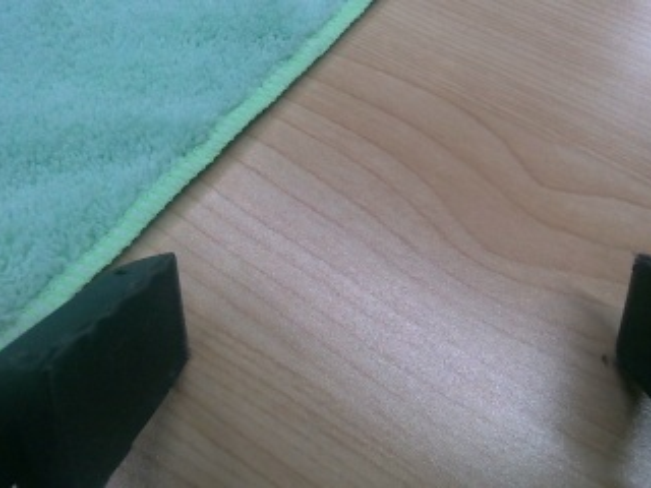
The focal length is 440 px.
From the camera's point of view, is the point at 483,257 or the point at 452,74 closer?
the point at 483,257

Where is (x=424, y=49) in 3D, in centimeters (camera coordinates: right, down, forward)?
(3.1, -6.1, 13.5)

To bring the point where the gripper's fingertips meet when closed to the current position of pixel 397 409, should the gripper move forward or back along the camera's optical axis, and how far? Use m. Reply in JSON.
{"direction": "back", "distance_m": 0.021}

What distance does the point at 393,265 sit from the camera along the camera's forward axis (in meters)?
0.104

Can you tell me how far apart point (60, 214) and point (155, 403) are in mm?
66

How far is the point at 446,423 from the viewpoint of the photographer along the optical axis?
0.088m

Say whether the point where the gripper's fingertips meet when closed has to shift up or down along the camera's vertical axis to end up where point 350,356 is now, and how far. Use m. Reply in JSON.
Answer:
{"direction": "down", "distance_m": 0.018}

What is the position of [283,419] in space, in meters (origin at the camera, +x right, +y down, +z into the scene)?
(-0.008, 0.036, 0.091)

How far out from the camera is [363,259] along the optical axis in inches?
4.15

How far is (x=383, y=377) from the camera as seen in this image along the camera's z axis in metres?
0.093

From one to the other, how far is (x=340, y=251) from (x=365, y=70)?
0.199 feet

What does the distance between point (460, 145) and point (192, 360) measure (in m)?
0.086

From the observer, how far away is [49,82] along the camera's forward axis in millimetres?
139

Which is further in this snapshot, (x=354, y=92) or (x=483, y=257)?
(x=354, y=92)

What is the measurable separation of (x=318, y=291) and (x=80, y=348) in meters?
0.052

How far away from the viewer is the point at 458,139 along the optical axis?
11.9 cm

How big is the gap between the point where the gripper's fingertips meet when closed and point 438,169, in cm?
2.9

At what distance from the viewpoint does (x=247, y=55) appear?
13.8 centimetres

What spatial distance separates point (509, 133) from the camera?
0.390 feet

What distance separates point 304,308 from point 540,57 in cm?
10.5

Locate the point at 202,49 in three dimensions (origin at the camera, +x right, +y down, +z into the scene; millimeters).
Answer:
(-38, -61, 141)

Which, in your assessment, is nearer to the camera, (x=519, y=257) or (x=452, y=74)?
(x=519, y=257)

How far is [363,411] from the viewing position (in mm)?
91

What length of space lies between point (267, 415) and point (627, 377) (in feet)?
0.251

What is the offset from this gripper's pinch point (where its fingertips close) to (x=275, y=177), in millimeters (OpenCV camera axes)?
(-31, -24, 7)
